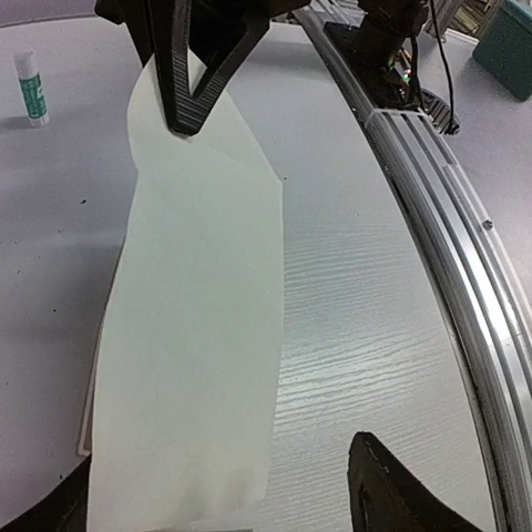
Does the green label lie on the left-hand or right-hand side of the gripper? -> left
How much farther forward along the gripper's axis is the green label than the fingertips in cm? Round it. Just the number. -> 25
